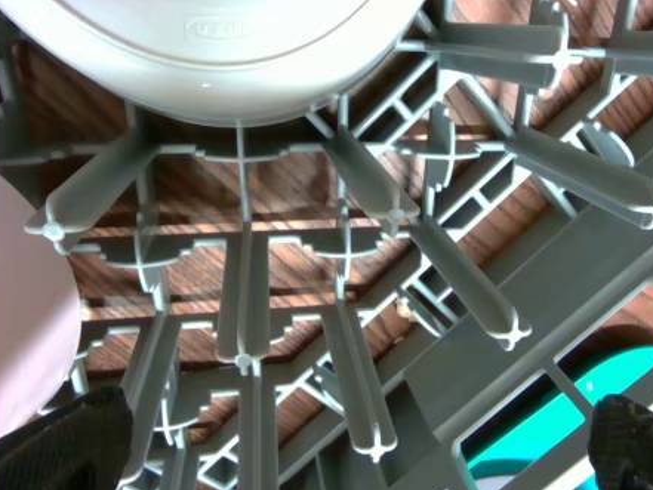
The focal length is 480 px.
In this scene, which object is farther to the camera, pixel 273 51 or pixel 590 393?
pixel 590 393

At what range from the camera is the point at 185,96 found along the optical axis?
0.10 m

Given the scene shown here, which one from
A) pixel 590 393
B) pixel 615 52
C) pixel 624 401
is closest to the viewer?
pixel 624 401

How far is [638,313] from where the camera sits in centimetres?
25.9

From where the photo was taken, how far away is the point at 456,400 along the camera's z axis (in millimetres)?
195

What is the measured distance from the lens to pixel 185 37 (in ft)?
0.30

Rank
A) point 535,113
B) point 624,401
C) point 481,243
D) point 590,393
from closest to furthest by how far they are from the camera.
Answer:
point 624,401 → point 535,113 → point 481,243 → point 590,393

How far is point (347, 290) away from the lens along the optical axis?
226mm

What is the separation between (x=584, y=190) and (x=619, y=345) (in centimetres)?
16.9

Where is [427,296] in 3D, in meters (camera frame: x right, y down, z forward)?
(0.045, 0.023, 0.214)

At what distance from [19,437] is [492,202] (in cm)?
17.6

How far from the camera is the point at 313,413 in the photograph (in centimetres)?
25.7

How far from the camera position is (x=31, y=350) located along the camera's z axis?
138 mm

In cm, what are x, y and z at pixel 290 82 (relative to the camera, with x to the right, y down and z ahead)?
(-0.7, -3.4, 10.0)

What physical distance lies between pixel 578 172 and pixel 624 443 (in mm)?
92

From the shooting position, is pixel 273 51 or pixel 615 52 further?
pixel 615 52

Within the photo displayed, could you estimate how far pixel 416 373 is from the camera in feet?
0.73

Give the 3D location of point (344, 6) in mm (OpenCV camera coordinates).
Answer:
(4, -46, 92)

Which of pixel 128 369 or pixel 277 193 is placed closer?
pixel 128 369

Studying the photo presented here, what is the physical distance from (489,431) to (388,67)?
20.8cm

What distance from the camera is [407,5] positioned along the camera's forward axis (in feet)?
0.32

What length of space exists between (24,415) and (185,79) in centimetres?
11.2

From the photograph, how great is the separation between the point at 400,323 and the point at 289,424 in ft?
0.27
